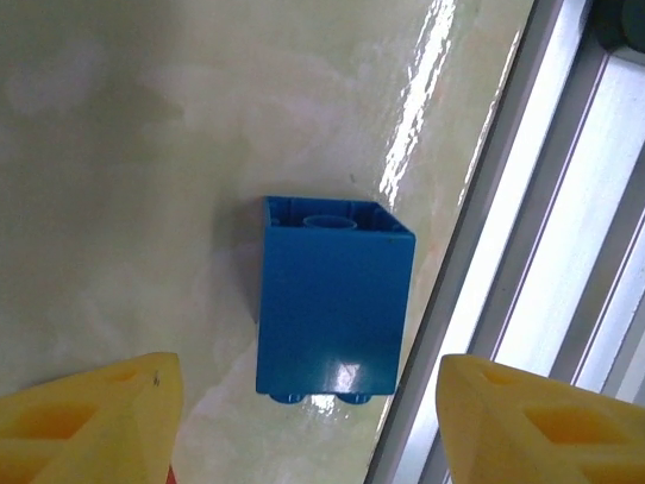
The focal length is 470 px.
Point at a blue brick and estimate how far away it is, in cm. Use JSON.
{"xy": [333, 296], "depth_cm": 10.0}
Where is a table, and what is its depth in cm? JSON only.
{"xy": [102, 94], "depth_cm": 11.6}
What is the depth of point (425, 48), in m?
0.121
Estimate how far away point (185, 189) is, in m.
0.123
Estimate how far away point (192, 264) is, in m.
0.127
